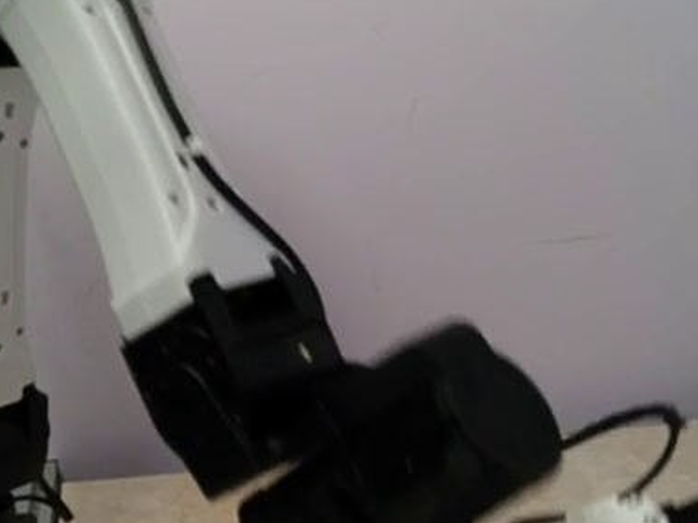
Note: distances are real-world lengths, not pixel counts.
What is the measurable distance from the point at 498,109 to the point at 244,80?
0.747 feet

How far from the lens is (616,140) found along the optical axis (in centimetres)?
86.6

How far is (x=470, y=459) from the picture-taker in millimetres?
306

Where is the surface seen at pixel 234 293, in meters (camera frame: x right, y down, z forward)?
(-0.046, 0.013, 0.373)

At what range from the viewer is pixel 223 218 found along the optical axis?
38.6 centimetres

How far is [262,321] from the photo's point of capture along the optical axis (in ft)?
1.237

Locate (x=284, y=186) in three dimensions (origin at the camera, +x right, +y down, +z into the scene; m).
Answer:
(-0.054, -0.063, 0.792)

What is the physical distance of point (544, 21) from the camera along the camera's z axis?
0.823 metres

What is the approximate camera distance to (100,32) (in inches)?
14.92

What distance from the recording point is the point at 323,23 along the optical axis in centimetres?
77.2

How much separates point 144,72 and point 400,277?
0.476 m

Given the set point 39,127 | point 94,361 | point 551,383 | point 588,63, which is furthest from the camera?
point 551,383

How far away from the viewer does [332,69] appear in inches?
30.80

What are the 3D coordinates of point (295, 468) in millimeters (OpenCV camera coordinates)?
(-21, 81, 359)

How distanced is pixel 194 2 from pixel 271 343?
451mm

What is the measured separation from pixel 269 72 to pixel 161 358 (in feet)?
1.466

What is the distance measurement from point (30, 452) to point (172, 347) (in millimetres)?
223

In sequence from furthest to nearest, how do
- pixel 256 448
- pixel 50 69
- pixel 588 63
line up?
pixel 588 63, pixel 50 69, pixel 256 448

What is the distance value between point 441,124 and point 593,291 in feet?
0.745

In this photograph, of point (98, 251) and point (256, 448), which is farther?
point (98, 251)

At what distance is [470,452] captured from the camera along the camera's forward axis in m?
0.305

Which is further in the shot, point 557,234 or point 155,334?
point 557,234

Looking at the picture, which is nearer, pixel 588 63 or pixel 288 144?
pixel 288 144
